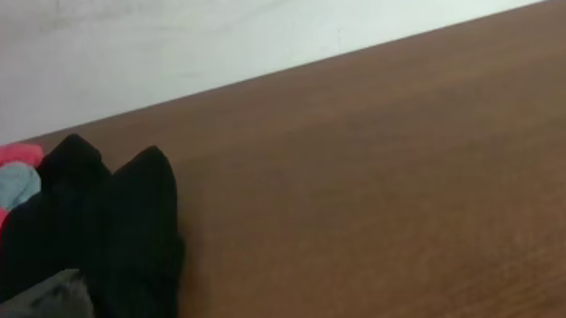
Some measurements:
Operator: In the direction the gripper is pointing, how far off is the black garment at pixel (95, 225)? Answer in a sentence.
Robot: In the pointing direction, the distance still to close between the jaws and the black garment at pixel (95, 225) is 0.209 m.
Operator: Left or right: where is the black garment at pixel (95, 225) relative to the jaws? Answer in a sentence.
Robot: The lateral correction needed for the black garment at pixel (95, 225) is to the left.
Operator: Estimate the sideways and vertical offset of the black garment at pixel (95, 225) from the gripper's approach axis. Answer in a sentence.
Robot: To line the gripper up with the black garment at pixel (95, 225) in its own frame, it should move 0.169 m to the left and 0.150 m down.
